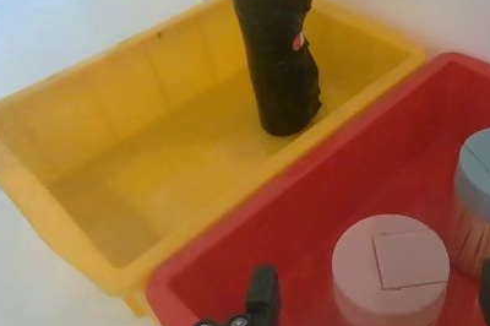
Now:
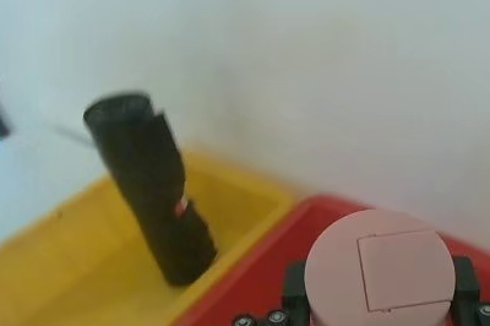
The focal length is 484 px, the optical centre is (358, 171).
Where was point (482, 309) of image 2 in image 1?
on the gripper
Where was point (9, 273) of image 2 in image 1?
[103, 93]
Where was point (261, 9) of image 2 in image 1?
out of view
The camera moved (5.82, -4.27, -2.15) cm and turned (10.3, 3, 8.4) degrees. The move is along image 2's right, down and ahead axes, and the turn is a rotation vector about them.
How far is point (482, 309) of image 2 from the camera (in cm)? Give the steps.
In image 1: it moves with the camera, so can't triangulate
Depth ≈ 15.3 cm
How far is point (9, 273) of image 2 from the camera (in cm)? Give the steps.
In image 1: (103, 93)
Lens distortion: too large to triangulate
Depth ≈ 35.1 cm
